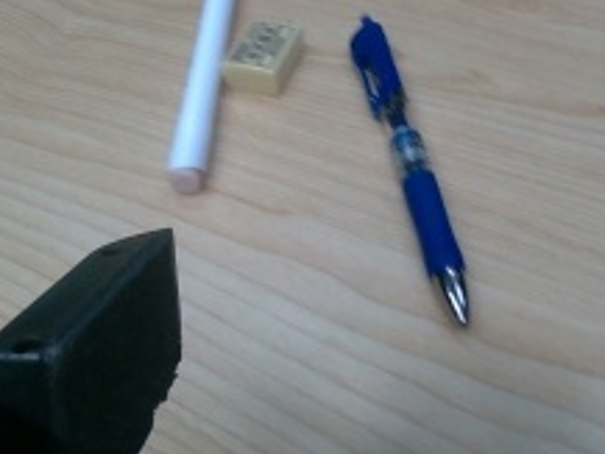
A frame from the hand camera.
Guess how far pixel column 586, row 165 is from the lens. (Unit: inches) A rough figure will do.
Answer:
About 8 in from the camera.
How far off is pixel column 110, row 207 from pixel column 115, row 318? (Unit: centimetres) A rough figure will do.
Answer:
My estimate is 14 cm.
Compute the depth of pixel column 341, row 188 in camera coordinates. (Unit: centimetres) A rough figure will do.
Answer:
21 cm or so.
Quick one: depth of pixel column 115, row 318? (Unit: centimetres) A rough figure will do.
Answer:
The camera is 8 cm from pixel column 115, row 318.
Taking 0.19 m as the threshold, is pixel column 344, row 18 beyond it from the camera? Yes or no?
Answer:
Yes.
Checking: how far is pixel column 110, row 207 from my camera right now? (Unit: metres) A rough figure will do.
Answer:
It's 0.21 m away.
